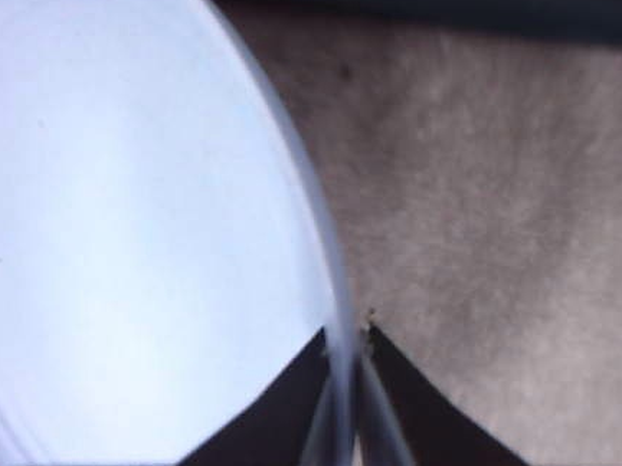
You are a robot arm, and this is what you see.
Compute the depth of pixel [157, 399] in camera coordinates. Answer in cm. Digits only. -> 18.2
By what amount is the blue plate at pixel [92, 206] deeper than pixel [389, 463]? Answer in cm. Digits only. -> 8.9
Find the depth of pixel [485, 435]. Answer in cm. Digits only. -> 8.7
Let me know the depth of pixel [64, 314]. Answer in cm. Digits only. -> 20.0
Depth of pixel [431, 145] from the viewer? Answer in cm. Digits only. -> 19.8
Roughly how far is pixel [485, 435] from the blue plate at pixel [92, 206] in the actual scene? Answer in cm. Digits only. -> 13.1
